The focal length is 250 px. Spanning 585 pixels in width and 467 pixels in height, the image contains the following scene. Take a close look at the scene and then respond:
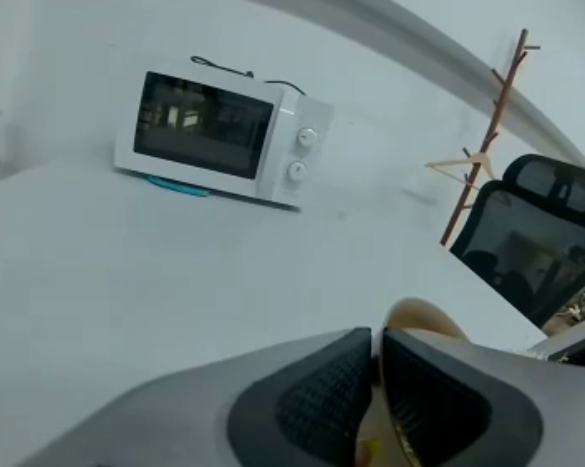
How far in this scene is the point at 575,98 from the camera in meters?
0.745

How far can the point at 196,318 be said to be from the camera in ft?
0.867

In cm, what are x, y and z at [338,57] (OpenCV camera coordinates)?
(14.3, -68.9, 83.4)

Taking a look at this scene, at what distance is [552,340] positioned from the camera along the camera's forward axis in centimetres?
9.4

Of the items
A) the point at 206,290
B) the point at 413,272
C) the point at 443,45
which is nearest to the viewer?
the point at 206,290

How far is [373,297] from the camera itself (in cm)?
35.4

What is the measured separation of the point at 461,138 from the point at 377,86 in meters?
0.532

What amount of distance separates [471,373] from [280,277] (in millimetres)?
310

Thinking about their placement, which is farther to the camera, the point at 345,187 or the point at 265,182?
the point at 345,187

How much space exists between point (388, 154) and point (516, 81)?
759mm

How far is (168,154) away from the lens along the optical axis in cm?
51.2

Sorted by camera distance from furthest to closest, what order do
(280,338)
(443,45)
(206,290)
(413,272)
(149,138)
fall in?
1. (443,45)
2. (149,138)
3. (413,272)
4. (206,290)
5. (280,338)

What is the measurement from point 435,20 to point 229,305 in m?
1.119

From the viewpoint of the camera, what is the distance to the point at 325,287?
35.6 cm

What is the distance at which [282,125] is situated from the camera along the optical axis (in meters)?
0.481

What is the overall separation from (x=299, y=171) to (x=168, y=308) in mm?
364

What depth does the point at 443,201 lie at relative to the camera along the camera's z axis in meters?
1.158

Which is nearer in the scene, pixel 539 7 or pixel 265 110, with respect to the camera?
pixel 265 110

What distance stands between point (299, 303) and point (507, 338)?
1.098 feet

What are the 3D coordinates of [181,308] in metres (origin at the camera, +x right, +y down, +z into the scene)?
(-0.120, 0.079, 0.271)

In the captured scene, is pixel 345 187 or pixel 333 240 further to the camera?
pixel 345 187

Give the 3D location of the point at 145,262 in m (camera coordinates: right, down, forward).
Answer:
(-0.188, 0.038, 0.319)

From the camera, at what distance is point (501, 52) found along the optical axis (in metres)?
0.677
